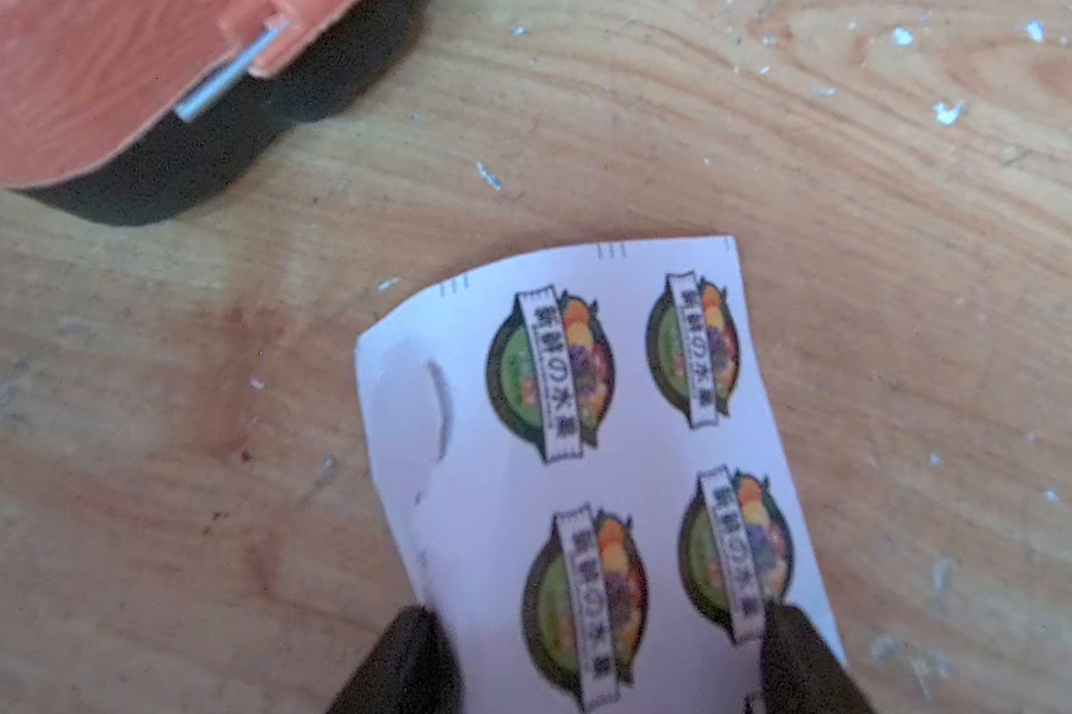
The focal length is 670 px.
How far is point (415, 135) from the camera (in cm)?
12.3
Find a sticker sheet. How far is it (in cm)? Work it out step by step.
Location: (582, 476)
Endpoints: (420, 598), (810, 542)
Apparent span = √((810 − 420)² + (598 − 542)²) = 394 px
Actual span ≈ 5.6 cm
Depth = focal length × actual span / apparent span = 670 × 5.6 / 394 = 9.5 cm
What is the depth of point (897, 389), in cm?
10.9
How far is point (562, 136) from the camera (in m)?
0.12
